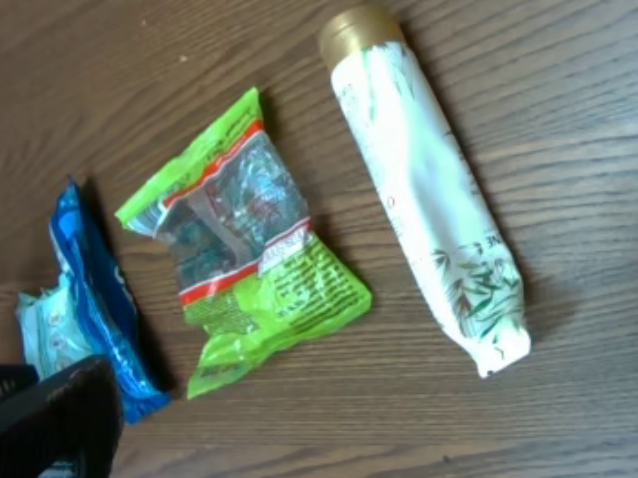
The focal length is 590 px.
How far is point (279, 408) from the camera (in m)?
0.41
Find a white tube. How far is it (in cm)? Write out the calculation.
Pixel: (455, 248)
Opposite edges: (342, 13), (508, 363)
Span in the image = √((508 - 342)² + (363 - 13)²) = 387 px
Real span ≈ 20.0 cm
Distance from the camera = focal length × real span / span in the image = 590 × 20.0 / 387 = 30.5 cm
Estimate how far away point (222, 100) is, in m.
0.42
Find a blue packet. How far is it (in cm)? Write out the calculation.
Pixel: (102, 302)
Opposite edges: (58, 203), (149, 413)
Span in the image = √((149 - 58)² + (413 - 203)²) = 229 px
Real span ≈ 18.1 cm
Distance from the camera = focal length × real span / span in the image = 590 × 18.1 / 229 = 46.6 cm
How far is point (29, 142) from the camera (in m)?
0.54
